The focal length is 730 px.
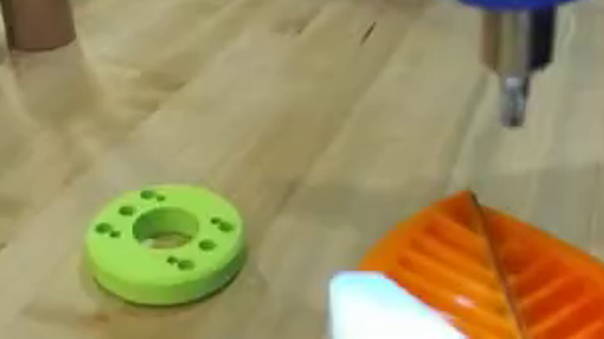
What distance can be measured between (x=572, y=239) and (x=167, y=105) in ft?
1.01

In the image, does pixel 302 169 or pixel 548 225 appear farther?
pixel 302 169

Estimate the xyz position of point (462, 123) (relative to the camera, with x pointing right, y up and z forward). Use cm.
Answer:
(12.2, 3.5, 55.7)

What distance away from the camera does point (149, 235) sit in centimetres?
42.5

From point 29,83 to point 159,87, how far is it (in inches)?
4.15

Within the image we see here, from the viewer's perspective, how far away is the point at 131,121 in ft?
1.79

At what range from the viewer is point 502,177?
0.50m

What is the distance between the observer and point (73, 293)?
0.40 metres

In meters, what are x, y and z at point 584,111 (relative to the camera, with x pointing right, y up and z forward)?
(0.224, 0.046, 0.582)

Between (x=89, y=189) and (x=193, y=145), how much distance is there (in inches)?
3.26

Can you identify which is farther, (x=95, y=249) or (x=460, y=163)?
(x=460, y=163)

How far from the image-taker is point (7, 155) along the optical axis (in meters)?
0.50

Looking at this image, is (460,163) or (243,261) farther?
(460,163)

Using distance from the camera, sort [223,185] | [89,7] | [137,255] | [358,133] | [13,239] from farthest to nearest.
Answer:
[89,7] > [358,133] > [223,185] > [13,239] > [137,255]

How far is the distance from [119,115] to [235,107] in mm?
88

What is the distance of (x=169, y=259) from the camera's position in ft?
1.29

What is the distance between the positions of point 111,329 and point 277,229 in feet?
0.39

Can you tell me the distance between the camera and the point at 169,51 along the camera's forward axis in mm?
647

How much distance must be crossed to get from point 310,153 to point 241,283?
13.9 centimetres

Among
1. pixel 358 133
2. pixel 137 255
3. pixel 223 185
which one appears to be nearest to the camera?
pixel 137 255

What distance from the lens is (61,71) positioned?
1.996 feet

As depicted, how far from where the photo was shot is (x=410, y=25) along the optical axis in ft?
2.32

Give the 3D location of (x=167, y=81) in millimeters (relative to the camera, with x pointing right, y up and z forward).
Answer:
(-110, 72, 600)
